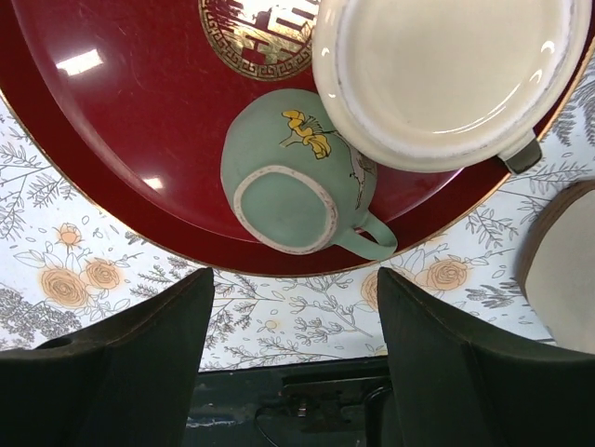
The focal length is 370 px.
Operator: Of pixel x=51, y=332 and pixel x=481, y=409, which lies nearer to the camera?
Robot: In this photo, of pixel x=51, y=332 and pixel x=481, y=409, the one closer to the camera is pixel x=481, y=409.
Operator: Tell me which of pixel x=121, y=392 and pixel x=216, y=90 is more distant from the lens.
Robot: Comparing how far pixel x=121, y=392 and pixel x=216, y=90 are from the camera, the farther is pixel x=216, y=90.
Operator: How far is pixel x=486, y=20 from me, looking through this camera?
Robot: From where the picture was taken, pixel x=486, y=20 is about 105 mm away.
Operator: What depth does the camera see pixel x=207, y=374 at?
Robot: Looking through the camera, pixel x=207, y=374 is about 331 mm away.
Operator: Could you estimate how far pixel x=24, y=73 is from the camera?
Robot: The camera is separated from pixel x=24, y=73 by 205 mm.
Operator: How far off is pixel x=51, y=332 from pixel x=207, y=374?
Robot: Going straight from pixel x=207, y=374 to pixel x=51, y=332 covers 146 mm.
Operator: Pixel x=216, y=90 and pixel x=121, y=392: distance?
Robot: Between pixel x=216, y=90 and pixel x=121, y=392, the distance is 175 mm.
